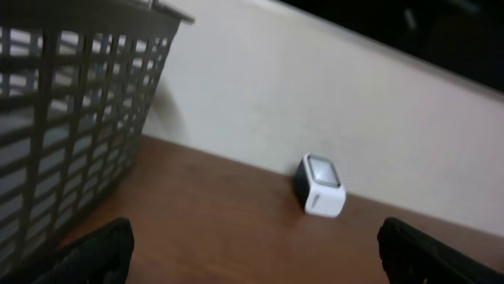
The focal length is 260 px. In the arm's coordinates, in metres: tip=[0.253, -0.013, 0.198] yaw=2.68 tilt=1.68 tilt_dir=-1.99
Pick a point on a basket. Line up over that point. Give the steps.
Basket: pixel (84, 47)
Where the gripper would land: below the picture
Offset right in the picture ~ -0.134 m
Offset up in the picture ~ 0.110 m
Picture right, in the arm's axes = (cos(yaw), sin(yaw)) = (cos(2.68), sin(2.68)) = (-0.895, 0.445)
Picture up, in the arm's axes = (-sin(yaw), cos(yaw)) = (-0.445, -0.895)
Move = offset right * picture right + offset up * picture up = -0.134 * (-0.895, 0.445) + 0.110 * (-0.445, -0.895) = (0.071, -0.158) m
Goal = tip + move = (0.253, -0.013) + (0.071, -0.158) = (0.324, -0.171) m
Length of the move = sqrt(0.071**2 + (-0.158)**2) = 0.173 m
Already lined up (within 0.02 m)? 0.173 >= 0.02, so no
